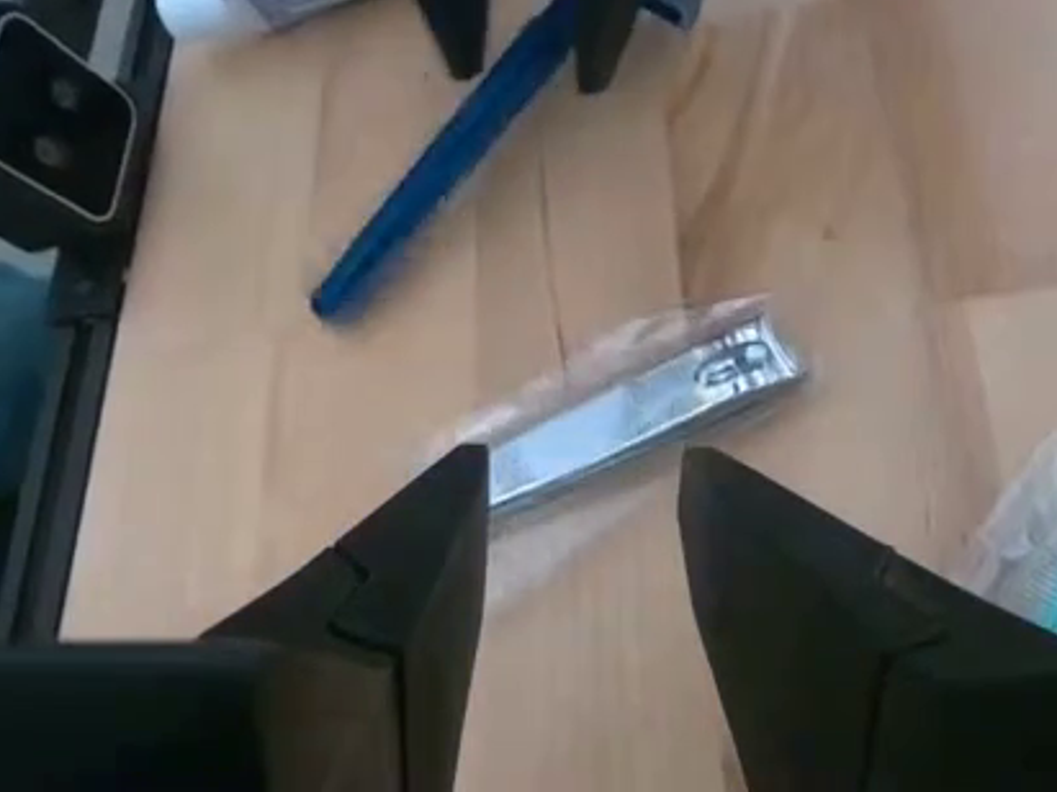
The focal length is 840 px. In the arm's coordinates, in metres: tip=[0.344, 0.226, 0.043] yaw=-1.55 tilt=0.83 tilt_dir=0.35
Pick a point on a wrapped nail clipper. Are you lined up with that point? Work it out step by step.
Wrapped nail clipper: pixel (636, 405)
Spot straight below the gripper: (677, 547)
Error right in the picture ≈ -0.004 m
Error up in the picture ≈ 0.027 m
Picture right, in the arm's axes = (cos(yaw), sin(yaw)) = (cos(-1.55), sin(-1.55)) = (0.021, -1.000)
Picture up, in the arm's axes = (-sin(yaw), cos(yaw)) = (1.000, 0.021)
Move = error right * picture right + error up * picture up = -0.004 * (0.021, -1.000) + 0.027 * (1.000, 0.021) = (0.027, 0.005) m
New position = tip + move = (0.344, 0.226) + (0.027, 0.005) = (0.371, 0.231) m
Distance to move = sqrt(0.027^2 + 0.005^2) = 0.027 m
Lined up (within 0.02 m)? 0.027 >= 0.02, so no
